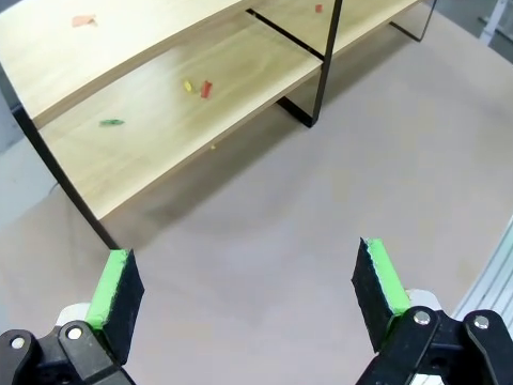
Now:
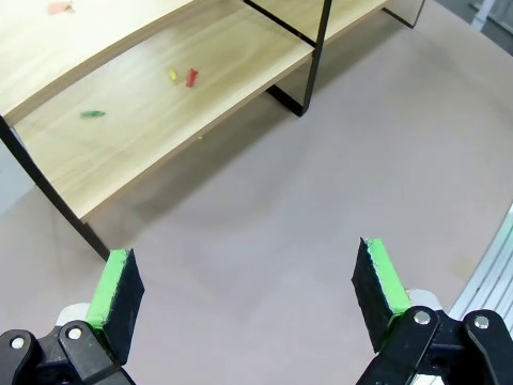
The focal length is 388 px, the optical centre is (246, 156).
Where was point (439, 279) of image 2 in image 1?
[444, 285]
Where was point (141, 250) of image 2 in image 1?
[154, 254]
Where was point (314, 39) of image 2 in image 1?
[323, 52]
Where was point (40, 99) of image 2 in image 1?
[66, 105]
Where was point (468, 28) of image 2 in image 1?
[475, 41]
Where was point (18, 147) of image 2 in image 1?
[45, 149]
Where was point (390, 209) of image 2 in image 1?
[397, 216]
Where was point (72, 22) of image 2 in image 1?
[95, 34]
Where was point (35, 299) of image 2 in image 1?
[51, 300]
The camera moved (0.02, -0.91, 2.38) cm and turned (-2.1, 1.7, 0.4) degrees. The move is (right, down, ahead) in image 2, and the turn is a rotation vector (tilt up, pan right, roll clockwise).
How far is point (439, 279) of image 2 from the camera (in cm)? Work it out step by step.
Same point in image 1: (444, 285)
Lens distortion: too large to triangulate
Depth by eye ≈ 52.8 cm
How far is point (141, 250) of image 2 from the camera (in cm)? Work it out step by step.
Same point in image 1: (154, 254)
Lens distortion: small
Corrected for the turn = (154, 254) rotated by (2.1, -1.7, -0.4) degrees = (143, 240)
Shift in y = 240 - 250 = -10 px
Pixels from centre = 240 - 156 = 84 px
Depth = (focal length · move down - pixels from centre · move ahead) / shift = (388 · (-0.91) - 84 · 2.38) / (-10) = (-353.08 - 199.92) / (-10) = -553 / (-10) = 55.3 cm
